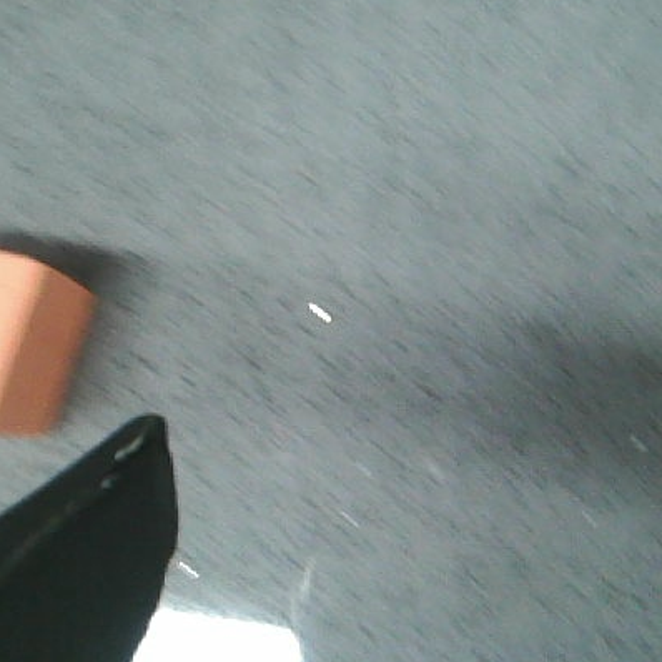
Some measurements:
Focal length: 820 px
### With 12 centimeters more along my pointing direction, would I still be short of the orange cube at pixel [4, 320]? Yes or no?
yes

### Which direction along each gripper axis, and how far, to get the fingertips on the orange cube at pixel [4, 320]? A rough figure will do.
The fingertips will meet the orange cube at pixel [4, 320] after a gripper-frame move of 15 centimeters left, 5 centimeters down and 15 centimeters forward.

